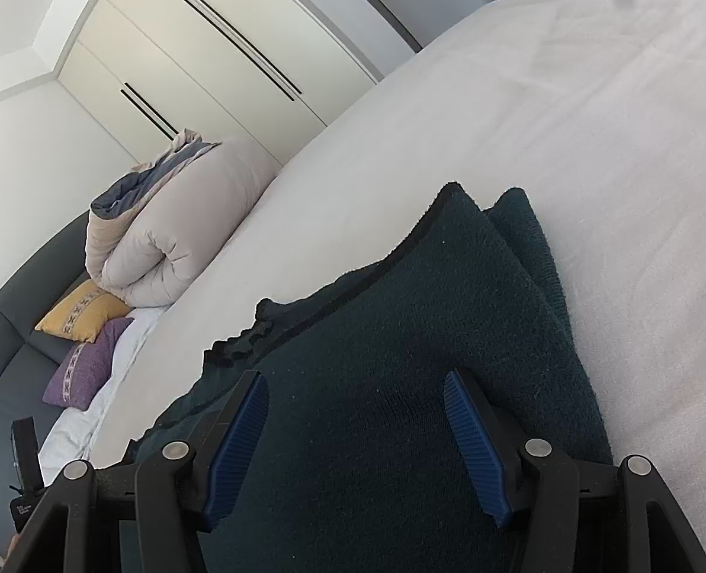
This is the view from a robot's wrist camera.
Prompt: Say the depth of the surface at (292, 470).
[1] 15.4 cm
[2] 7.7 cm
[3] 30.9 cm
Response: 1

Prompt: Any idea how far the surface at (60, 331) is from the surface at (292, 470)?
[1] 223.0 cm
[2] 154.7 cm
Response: 2

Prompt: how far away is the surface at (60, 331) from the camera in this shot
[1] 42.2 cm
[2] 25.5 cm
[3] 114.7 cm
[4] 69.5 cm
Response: 3

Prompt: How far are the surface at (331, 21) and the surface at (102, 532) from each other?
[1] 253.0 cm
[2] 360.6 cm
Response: 1

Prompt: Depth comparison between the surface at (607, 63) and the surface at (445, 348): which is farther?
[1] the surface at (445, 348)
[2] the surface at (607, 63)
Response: 2

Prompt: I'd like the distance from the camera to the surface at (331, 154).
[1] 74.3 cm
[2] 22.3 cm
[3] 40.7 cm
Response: 1

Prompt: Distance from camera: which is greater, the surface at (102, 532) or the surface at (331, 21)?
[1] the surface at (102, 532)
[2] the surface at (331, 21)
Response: 2

